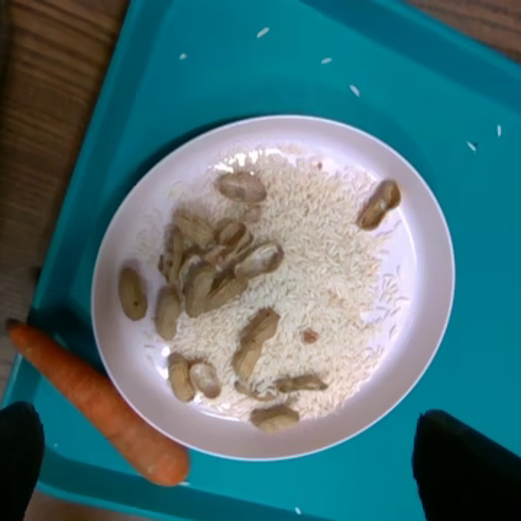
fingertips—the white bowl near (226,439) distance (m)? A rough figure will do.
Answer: 0.18
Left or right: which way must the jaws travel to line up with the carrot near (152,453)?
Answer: left
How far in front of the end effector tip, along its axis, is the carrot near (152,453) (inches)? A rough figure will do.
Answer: 4
